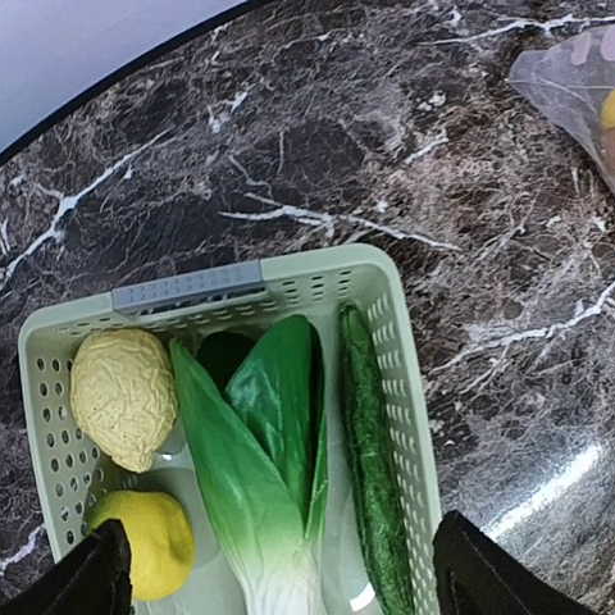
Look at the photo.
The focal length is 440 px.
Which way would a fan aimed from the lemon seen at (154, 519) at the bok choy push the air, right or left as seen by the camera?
right
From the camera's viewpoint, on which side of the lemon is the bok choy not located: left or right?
left
